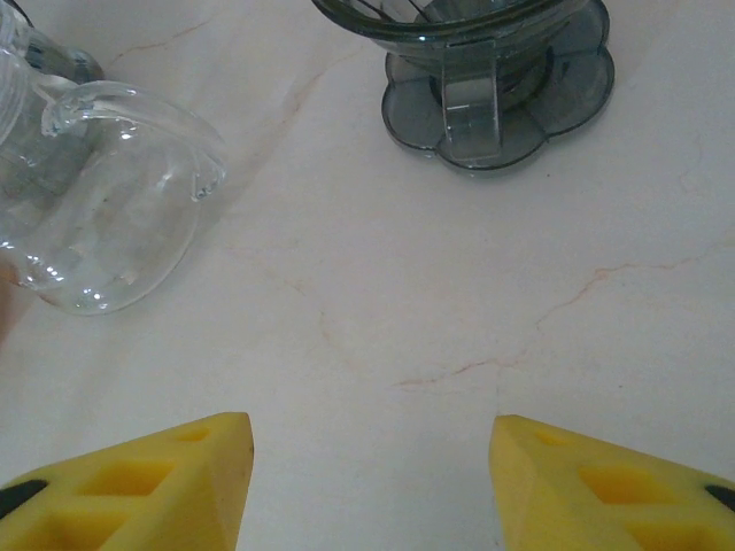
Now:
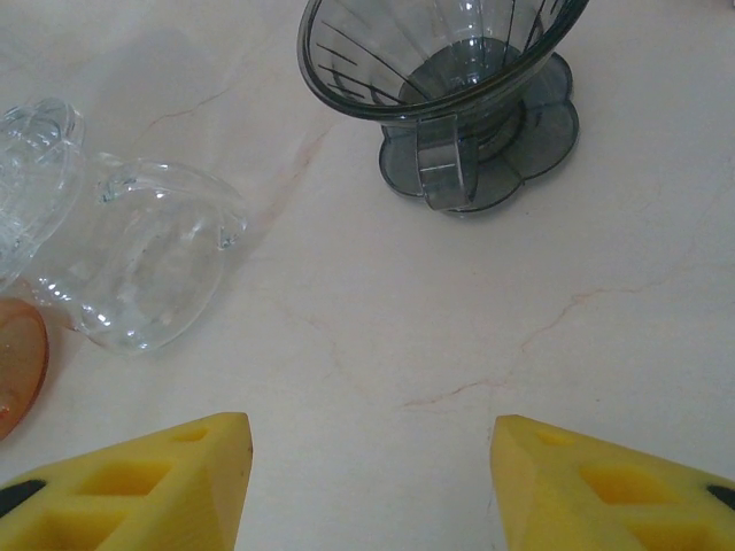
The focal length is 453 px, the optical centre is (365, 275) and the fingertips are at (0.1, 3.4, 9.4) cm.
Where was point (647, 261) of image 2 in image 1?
[683, 233]
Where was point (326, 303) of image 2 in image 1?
[315, 266]
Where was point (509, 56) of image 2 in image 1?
out of view
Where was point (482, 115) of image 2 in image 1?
[517, 50]
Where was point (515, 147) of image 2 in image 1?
[538, 100]
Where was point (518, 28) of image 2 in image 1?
out of view
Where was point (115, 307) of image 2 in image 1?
[68, 260]
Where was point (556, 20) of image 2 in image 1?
out of view
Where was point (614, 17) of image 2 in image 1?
out of view
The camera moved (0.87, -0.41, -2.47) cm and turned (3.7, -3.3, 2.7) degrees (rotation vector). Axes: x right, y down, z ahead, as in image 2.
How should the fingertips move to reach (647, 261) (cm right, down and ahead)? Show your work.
Same point in image 1: (683, 233)
Lens distortion: small
Without the rotation = (683, 233) rotated by (-3.7, 3.3, -2.7) degrees = (720, 245)
Shift in x = 720 - 647 = 73 px
Pixels from centre = 720 - 365 = 355 px
Depth = (focal length * move right - pixels from centre * move ahead) / shift = (453 * 0.87 - 355 * (-2.47)) / 73 = (394.11 - (-876.85)) / 73 = 1270.96 / 73 = 17.4 cm
Right of the camera ~ 11.0 cm
Down from the camera ~ -0.6 cm
From the fingertips = (right, down, depth) - fingertips = (11.0, -0.6, 17.4) - (0.1, 3.4, 9.4) = (10.9, -4.0, 8.0) cm
Would closing now pinch that exact spot? no
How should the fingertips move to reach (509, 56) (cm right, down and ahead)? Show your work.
Same point in image 1: out of view, so can't triangulate
Depth ~ 19.3 cm
Right of the camera = (x - centre x) * depth / focal length = (509 - 365) * 19.3 / 453 = 6.1 cm
Down from the camera = (y - centre y) * depth / focal length = (56 - 275) * 19.3 / 453 = -9.3 cm
From the fingertips = (right, down, depth) - fingertips = (6.1, -9.3, 19.3) - (0.1, 3.4, 9.4) = (6.0, -12.7, 9.9) cm
Would closing now pinch that exact spot? no
